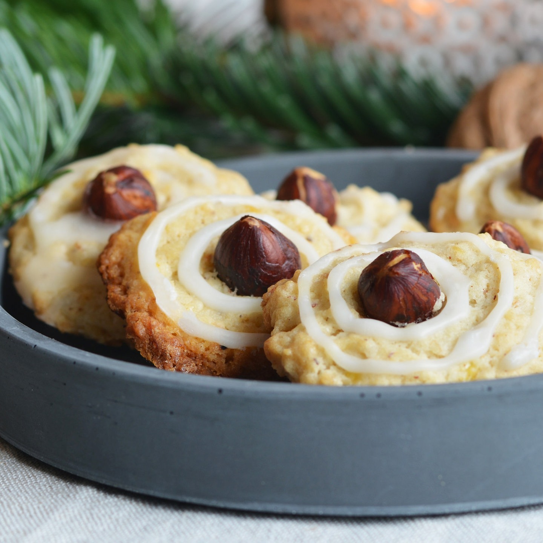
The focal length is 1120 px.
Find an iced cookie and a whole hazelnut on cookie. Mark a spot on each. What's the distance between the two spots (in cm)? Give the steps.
Iced cookie: pixel (210, 278), depth ≈ 20.1 cm
Whole hazelnut on cookie: pixel (255, 256), depth ≈ 19.3 cm
Offset across the image ≈ 0.9 cm
Depth offset = 20.1 − 19.3 = 0.8 cm
Distance = √(offset across the image² + depth offset²) = √(0.9² + 0.8²) = 1.2 cm
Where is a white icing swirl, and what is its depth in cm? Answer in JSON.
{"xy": [195, 260], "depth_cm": 20.1}
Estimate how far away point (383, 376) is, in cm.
17.3
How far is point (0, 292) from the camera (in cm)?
22.8
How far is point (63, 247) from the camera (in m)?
0.219
